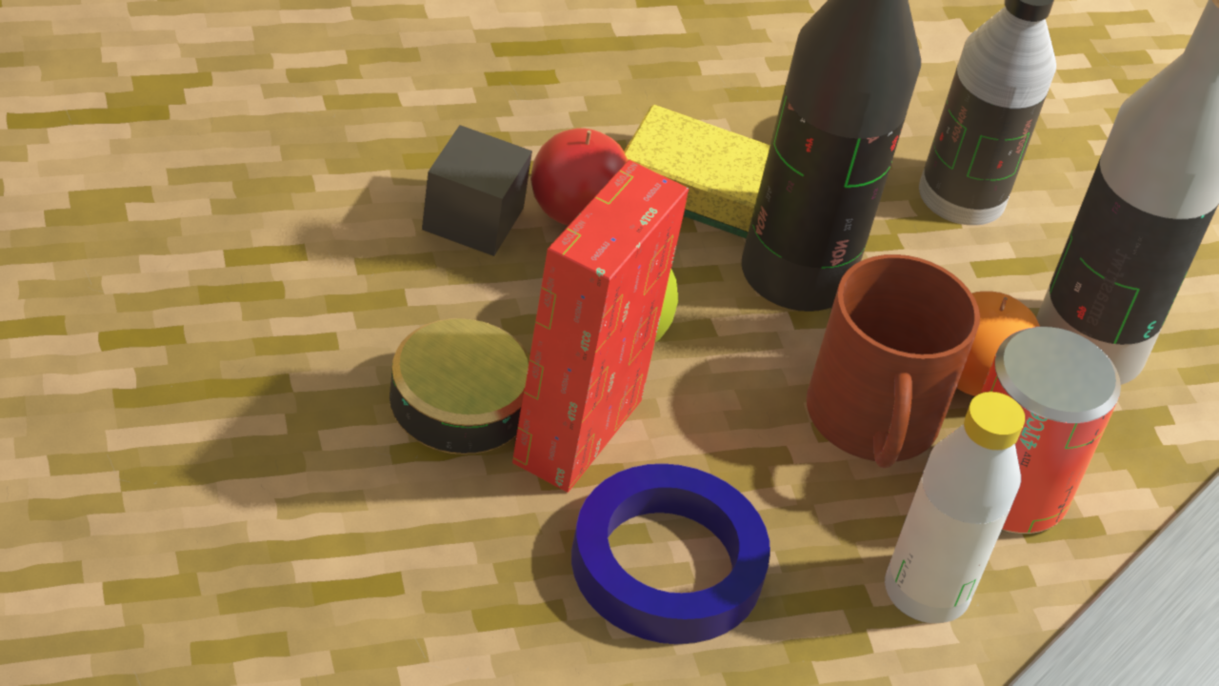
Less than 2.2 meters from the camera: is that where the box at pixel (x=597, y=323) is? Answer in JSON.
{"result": true}
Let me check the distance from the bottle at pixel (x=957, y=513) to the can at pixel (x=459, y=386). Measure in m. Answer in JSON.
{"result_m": 0.30}
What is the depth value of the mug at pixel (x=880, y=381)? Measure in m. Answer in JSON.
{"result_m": 1.32}
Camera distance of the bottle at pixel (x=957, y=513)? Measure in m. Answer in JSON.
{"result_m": 1.22}
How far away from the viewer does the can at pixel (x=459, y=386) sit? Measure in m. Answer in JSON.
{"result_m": 1.31}
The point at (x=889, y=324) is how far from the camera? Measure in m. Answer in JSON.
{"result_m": 1.40}
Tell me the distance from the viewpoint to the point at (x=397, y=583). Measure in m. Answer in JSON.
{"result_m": 1.25}
